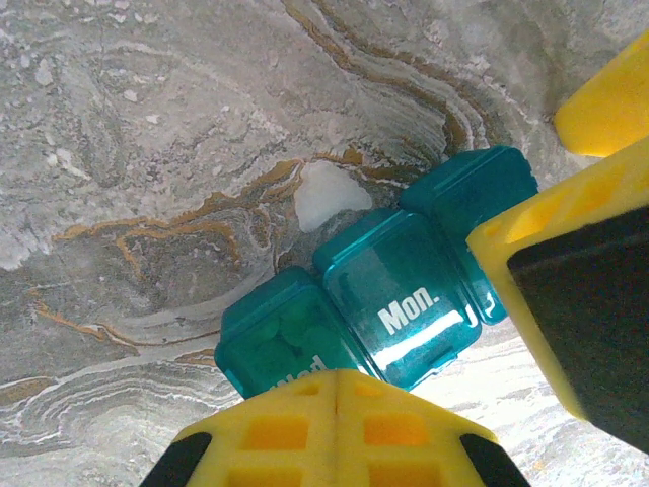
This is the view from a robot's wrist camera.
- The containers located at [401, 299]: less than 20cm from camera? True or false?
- True.
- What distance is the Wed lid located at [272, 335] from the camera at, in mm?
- Estimated at 88mm.
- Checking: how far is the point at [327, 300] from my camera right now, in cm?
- About 9.0cm from the camera.
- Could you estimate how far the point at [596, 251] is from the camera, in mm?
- Close to 44mm.
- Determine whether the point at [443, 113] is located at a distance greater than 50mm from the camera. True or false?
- True.
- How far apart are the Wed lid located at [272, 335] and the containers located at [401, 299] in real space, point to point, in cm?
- That's roughly 3.1cm.
